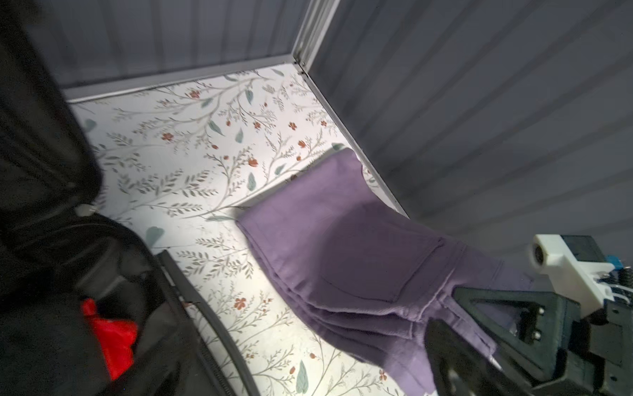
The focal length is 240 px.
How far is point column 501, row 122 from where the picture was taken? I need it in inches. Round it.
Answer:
The camera is 15 in from point column 501, row 122.
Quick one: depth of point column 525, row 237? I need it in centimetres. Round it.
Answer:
It's about 41 cm away.
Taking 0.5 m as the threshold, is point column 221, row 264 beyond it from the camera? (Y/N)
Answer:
N.
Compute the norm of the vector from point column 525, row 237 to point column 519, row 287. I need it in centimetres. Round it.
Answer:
They're about 22 cm apart.
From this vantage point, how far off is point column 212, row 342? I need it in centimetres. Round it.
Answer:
Its depth is about 28 cm.
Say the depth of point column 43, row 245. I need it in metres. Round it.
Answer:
Somewhere near 0.18 m.
